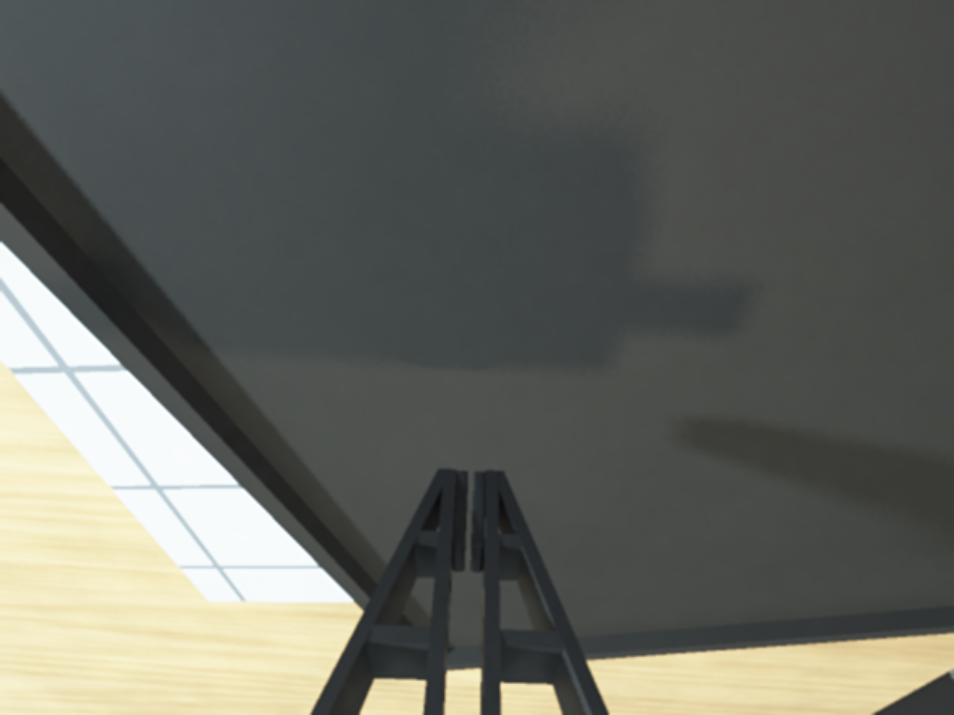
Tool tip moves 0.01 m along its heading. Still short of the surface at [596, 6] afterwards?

Yes

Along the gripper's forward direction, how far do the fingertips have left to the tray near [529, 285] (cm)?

3.1 cm

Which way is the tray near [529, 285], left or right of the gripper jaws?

Right

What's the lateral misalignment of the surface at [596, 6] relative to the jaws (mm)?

Right by 19 mm

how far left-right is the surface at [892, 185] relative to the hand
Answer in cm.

Right by 7.6 cm

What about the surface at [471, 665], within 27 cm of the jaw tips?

Yes

